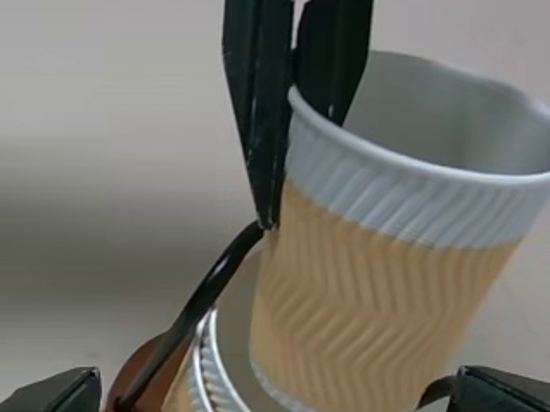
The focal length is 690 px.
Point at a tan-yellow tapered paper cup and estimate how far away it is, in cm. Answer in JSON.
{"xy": [412, 201], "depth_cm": 14.2}
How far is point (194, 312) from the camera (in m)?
0.21
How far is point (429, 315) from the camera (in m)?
0.17
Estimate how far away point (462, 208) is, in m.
0.14
